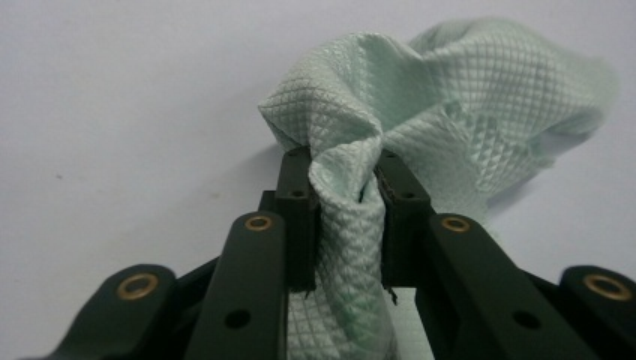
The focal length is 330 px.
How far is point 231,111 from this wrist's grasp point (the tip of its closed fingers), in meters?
0.060

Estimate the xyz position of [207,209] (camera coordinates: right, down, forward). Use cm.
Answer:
(-3.9, 1.1, 11.6)

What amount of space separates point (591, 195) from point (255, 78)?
5.63 inches

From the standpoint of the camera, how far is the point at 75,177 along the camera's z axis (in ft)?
0.388

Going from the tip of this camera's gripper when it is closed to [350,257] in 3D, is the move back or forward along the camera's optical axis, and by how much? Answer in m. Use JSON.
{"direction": "back", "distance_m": 0.035}

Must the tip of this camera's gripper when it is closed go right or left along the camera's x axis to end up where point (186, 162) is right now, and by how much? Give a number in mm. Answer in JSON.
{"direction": "left", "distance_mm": 60}

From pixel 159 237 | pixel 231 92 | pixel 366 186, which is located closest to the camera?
pixel 366 186

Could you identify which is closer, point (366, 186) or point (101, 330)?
point (101, 330)

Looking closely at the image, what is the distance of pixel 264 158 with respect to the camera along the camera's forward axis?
125 millimetres

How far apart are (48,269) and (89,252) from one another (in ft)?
0.042

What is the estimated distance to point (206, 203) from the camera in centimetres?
11.7

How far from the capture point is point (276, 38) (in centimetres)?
14.6

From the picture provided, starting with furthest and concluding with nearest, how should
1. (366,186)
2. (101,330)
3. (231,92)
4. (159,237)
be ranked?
(231,92)
(159,237)
(366,186)
(101,330)

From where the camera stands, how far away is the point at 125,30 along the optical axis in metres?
0.144

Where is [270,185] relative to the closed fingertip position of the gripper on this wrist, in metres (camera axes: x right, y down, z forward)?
(-0.028, -0.004, 0.008)

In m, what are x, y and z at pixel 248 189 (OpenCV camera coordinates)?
(-0.025, 0.004, 0.120)

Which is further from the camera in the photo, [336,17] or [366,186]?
[336,17]

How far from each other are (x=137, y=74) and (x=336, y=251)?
11.6cm

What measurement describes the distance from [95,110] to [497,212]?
0.162 m

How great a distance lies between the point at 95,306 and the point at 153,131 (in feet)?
0.290

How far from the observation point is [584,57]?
0.490ft

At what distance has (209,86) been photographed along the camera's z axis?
0.135 m

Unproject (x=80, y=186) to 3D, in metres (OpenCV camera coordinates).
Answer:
(-0.086, 0.003, 0.117)

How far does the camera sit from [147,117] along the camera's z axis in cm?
12.9

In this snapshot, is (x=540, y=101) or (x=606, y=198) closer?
(x=540, y=101)

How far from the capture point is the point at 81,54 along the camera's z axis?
0.138 meters

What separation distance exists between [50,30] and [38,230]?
3.60 inches
